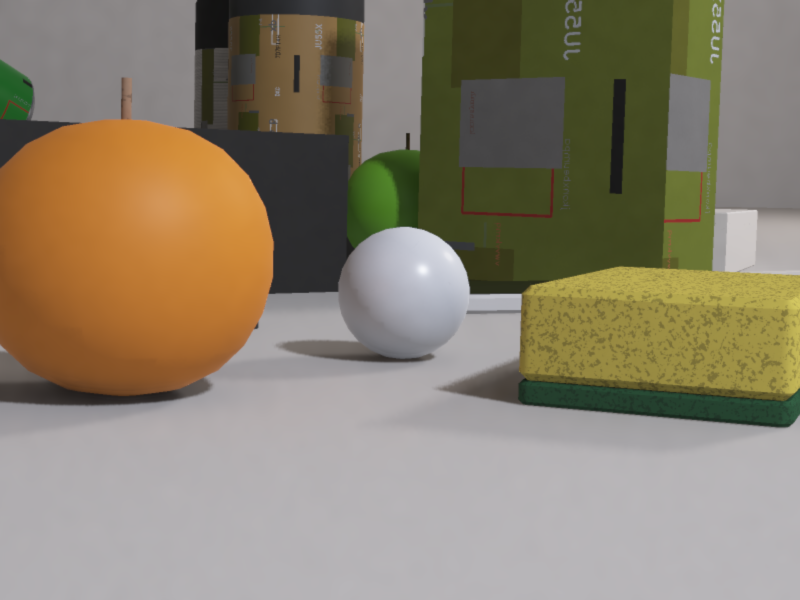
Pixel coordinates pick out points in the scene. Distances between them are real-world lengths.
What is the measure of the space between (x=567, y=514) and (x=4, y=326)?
0.149m

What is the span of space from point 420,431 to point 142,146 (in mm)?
90

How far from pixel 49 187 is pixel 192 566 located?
137mm

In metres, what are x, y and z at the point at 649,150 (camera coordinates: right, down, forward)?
(0.124, -0.075, 0.671)

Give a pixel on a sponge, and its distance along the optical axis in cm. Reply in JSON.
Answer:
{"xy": [665, 345], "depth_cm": 31.4}

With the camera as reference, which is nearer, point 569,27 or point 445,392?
point 445,392

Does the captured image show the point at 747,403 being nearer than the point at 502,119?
Yes

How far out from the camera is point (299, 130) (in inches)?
33.12

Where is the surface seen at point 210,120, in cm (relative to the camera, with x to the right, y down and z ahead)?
(-14.4, -13.6, 102.0)

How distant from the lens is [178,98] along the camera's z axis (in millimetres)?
3558

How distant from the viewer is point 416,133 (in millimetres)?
3797

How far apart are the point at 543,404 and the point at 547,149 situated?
0.397 m

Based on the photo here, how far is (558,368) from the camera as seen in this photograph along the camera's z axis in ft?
1.063

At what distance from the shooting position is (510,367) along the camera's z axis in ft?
1.299

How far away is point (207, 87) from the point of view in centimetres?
102.0

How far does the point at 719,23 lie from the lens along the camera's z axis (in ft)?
2.300

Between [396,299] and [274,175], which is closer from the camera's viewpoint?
[396,299]

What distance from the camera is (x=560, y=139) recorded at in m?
0.702
